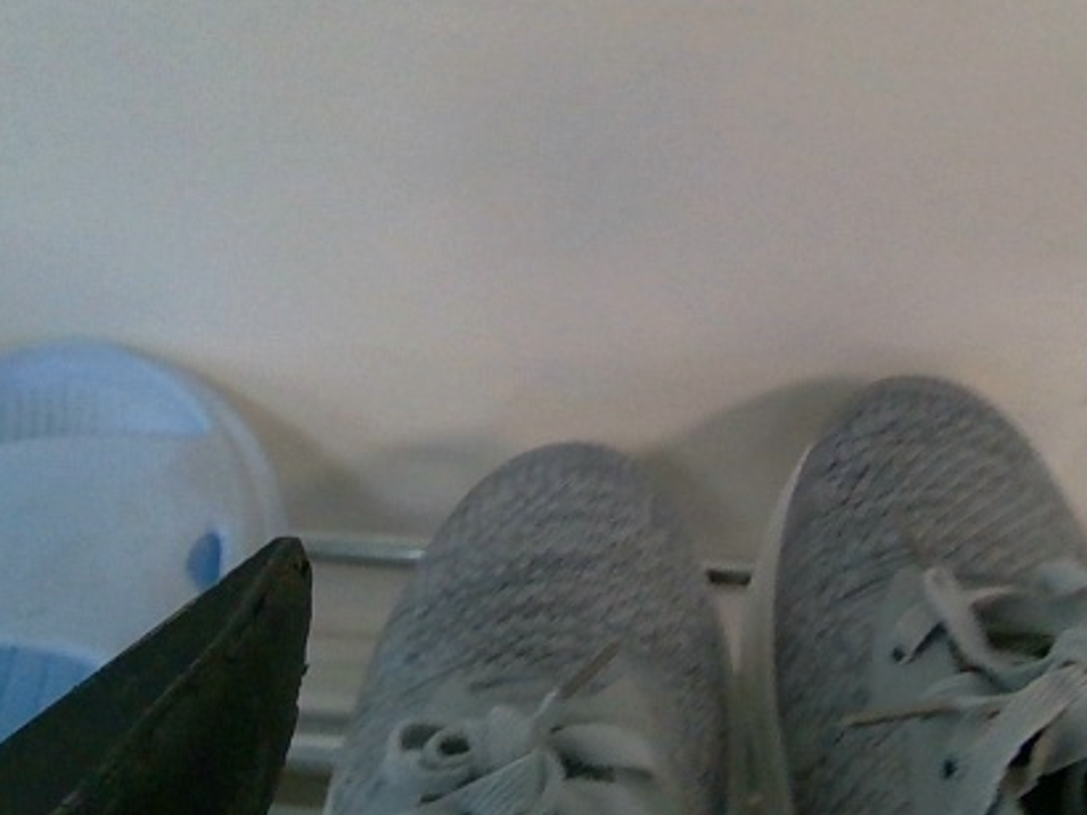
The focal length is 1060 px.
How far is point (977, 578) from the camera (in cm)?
22.3
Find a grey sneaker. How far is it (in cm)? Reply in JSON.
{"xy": [530, 803], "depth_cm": 16.9}
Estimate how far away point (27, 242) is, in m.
0.280
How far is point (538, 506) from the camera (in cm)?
25.3
